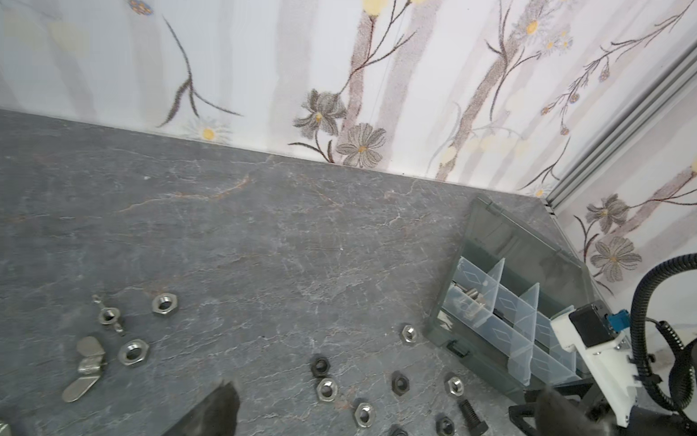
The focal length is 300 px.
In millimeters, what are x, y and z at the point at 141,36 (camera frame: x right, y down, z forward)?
(-287, -238, 474)

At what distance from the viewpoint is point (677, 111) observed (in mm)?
561

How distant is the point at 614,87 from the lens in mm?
596

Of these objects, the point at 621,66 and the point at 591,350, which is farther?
the point at 621,66

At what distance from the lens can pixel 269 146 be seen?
61.2 cm

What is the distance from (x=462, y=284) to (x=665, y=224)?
1.624 ft

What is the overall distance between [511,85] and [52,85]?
0.766 m

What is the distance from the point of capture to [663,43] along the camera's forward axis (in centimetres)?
53.3

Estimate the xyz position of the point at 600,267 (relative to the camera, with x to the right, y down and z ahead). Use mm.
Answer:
(645, 118, 685)

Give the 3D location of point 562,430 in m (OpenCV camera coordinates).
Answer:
(0.057, 0.053, 0.071)

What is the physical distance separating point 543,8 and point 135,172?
696 millimetres

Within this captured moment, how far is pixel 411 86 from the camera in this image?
1.842 feet

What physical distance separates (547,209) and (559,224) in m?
0.049

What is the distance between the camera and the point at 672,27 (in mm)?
513

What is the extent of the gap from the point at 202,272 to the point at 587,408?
46.1 centimetres

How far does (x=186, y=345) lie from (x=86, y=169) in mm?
289

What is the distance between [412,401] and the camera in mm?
375

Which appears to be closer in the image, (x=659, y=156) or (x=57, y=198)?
(x=57, y=198)

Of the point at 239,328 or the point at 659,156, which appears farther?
the point at 659,156

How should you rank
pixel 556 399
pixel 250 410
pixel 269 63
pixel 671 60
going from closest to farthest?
pixel 556 399, pixel 250 410, pixel 269 63, pixel 671 60

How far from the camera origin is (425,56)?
0.525 metres

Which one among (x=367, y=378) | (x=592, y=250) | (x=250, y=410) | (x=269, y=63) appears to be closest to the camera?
(x=250, y=410)

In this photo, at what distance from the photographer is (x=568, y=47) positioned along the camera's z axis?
53.2 centimetres
